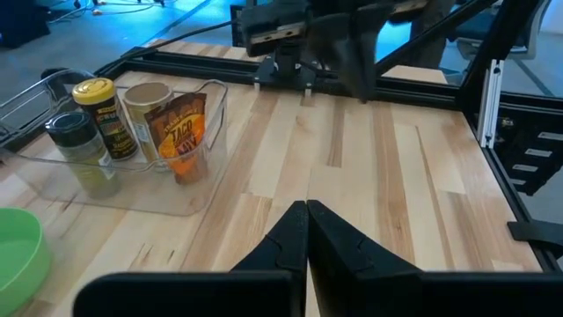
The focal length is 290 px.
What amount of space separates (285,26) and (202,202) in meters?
0.23

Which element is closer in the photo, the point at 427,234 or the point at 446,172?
the point at 427,234

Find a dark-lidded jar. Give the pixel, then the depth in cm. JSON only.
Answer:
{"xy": [76, 147], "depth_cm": 31.5}

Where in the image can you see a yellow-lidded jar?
[99,114]

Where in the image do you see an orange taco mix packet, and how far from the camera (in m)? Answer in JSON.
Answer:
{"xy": [183, 132], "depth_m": 0.355}

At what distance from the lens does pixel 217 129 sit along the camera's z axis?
0.37m

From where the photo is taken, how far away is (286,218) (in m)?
0.09

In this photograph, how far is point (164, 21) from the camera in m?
3.28

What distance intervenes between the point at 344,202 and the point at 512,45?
1.276 ft

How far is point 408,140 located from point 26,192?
22.50 inches

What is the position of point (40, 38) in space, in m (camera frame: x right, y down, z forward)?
(-2.481, -1.253, 2.876)

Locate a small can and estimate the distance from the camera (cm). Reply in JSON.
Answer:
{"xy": [148, 100], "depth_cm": 34.3}

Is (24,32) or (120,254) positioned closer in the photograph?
(120,254)

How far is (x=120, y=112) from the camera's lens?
0.39m

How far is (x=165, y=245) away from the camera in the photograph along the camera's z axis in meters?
0.33

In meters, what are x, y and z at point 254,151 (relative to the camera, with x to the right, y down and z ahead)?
(-0.045, -0.015, 0.452)

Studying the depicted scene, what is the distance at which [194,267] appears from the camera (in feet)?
1.01

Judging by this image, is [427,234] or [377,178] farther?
[377,178]

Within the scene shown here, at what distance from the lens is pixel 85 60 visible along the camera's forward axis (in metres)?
2.52

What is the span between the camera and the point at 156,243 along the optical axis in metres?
0.33

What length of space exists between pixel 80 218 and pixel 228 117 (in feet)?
0.89
